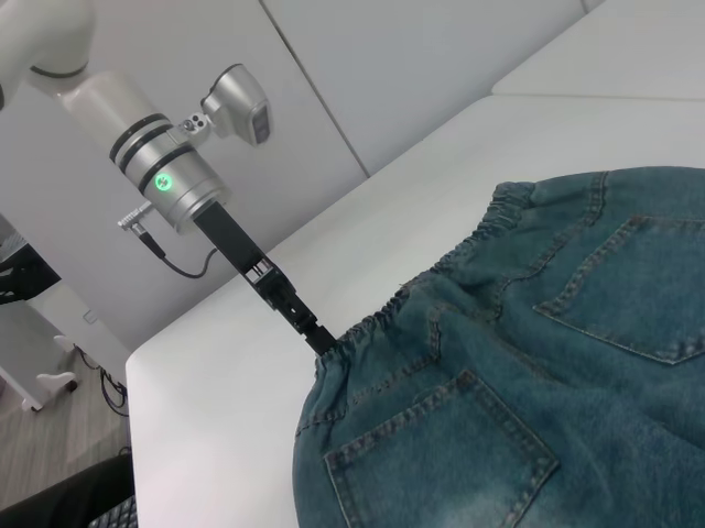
- Tell me which of the spot at (90,195) and the spot at (481,278) sits nearer to the lens. Answer in a sentence.
- For the spot at (90,195) versus the spot at (481,278), closer to the camera is the spot at (481,278).
- Is the spot at (266,58) or is the spot at (31,471) the farther one from the camera? Answer in a sentence.
- Depth comparison of the spot at (266,58) and the spot at (31,471): the farther is the spot at (31,471).
- Does the spot at (312,369) lie beyond 30 centimetres of the camera? Yes or no?
- yes
- distance from camera to the spot at (549,259)? Answer in a sentence.
- Measured from the camera, the spot at (549,259) is 50.2 centimetres away.
- Find out if the spot at (296,186) is farther than 200 centimetres from the camera
Yes or no?
- no
